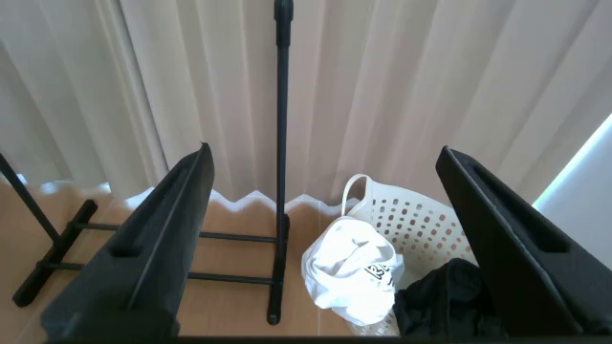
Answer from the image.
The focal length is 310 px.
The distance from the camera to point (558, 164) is 111.4cm.
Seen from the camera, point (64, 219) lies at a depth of 117.6cm.
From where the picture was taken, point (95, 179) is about 126.2cm away.
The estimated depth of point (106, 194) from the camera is 128.4cm.
